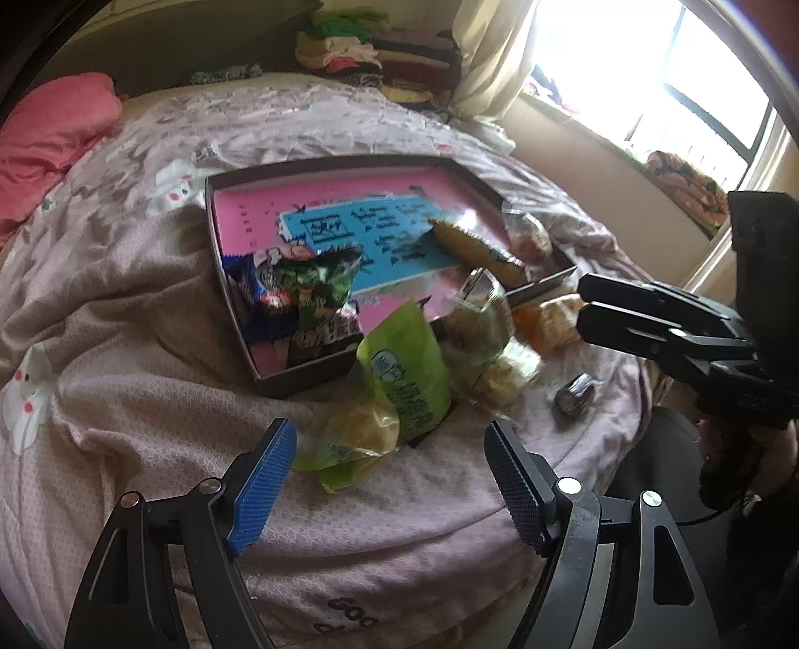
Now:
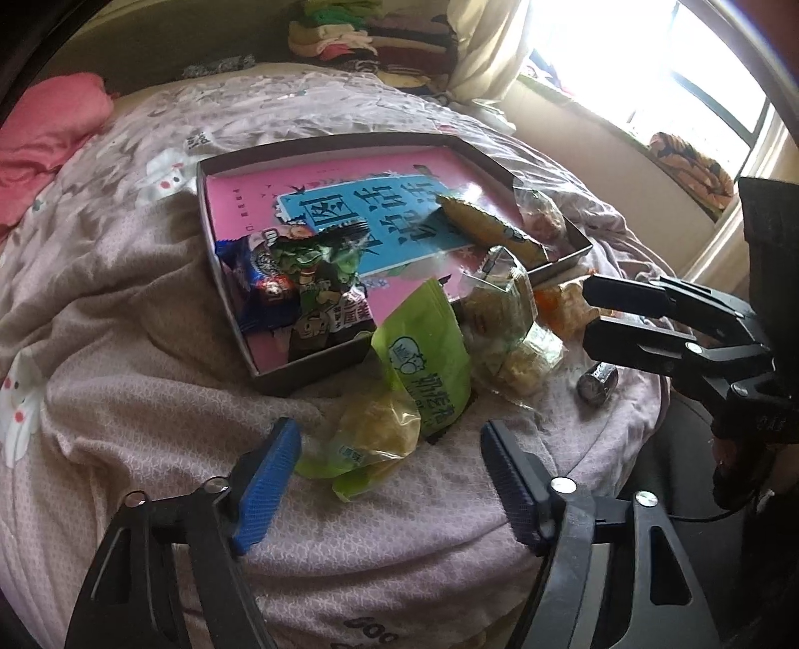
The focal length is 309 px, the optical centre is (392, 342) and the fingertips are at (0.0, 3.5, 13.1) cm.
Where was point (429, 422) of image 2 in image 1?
[409, 427]
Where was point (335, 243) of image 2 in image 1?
[331, 264]
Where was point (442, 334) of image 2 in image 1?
[420, 348]
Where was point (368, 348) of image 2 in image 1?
[354, 359]
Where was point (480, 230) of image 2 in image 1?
[468, 252]
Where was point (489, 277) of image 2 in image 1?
[469, 297]
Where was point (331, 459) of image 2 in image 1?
[319, 454]
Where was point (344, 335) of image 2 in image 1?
[337, 346]
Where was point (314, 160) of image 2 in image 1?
[316, 179]
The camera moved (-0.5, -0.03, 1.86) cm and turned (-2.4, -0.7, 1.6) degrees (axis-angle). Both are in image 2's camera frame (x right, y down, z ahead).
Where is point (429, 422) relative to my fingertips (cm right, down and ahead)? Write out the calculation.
In image 1: (409, 427)
Lens distortion: small
Corrected for the turn = (409, 427) rotated by (2.4, 0.7, -1.6) degrees = (415, 413)
Parallax in x = 415 - 429 = -14 px
Pixels from centre = 415 - 392 = 23 px
Depth = (focal length · move right - pixels from centre · move ahead) / parallax = (309 · (-0.5) - 23 · 1.86) / (-14) = (-154.5 - 42.78) / (-14) = -197.28 / (-14) = 14.1 cm
Right of the camera = (x - centre x) · depth / focal length = (429 - 392) · 14.1 / 309 = 1.7 cm
Down from the camera = (y - centre y) · depth / focal length = (422 - 342) · 14.1 / 309 = 3.7 cm
Offset = (right, down, depth) - fingertips = (1.7, 3.7, 14.1) - (0.0, 3.5, 13.1) = (1.7, 0.2, 1.0) cm
Between the fingers? maybe
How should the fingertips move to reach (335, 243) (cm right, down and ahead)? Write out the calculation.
In image 1: (331, 264)
Lens distortion: too large to triangulate
Depth by eye ≈ 13.8 cm
Right of the camera ≈ -2.7 cm
Down from the camera ≈ -4.6 cm
Offset = (right, down, depth) - fingertips = (-2.7, -4.6, 13.8) - (0.0, 3.5, 13.1) = (-2.7, -8.1, 0.7) cm
Between the fingers? no
